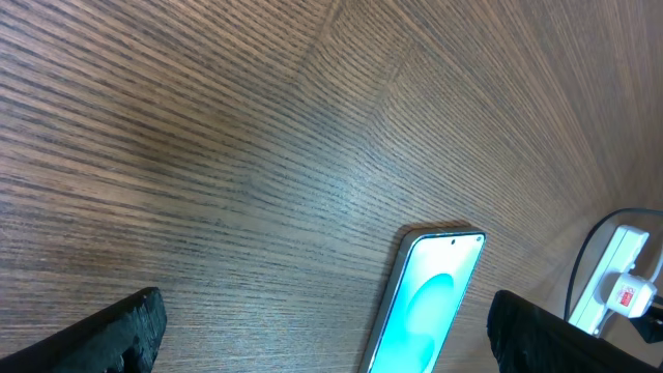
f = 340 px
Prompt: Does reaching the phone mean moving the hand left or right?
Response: Right.

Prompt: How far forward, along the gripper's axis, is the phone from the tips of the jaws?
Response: ~3.1 inches.

